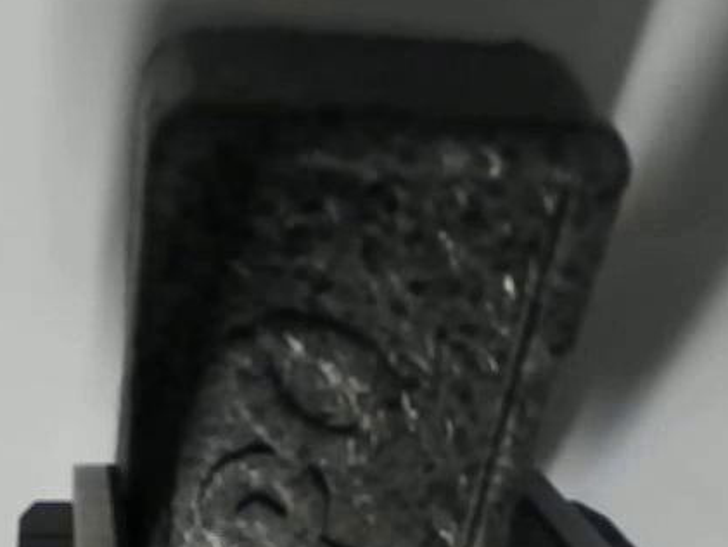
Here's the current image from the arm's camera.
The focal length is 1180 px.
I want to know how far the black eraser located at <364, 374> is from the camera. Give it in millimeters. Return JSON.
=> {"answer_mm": 140}
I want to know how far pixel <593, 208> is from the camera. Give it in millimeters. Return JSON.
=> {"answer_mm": 137}
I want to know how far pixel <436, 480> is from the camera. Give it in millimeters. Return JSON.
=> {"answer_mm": 147}
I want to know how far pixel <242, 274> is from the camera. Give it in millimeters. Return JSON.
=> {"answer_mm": 132}
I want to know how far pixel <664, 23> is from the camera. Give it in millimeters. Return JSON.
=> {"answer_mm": 166}
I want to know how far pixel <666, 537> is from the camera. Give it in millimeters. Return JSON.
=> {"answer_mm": 208}
